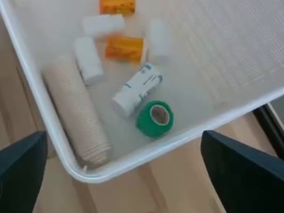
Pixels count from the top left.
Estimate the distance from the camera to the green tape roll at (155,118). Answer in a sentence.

The depth is 389 mm.

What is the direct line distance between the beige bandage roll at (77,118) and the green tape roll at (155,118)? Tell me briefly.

About 117 mm apart.

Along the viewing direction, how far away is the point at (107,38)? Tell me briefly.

Somewhere near 429 mm.

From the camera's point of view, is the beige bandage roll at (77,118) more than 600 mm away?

No.

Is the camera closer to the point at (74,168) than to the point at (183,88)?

Yes.

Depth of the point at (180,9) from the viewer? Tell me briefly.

Close to 454 mm.

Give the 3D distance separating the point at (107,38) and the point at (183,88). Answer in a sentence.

It's about 154 mm.

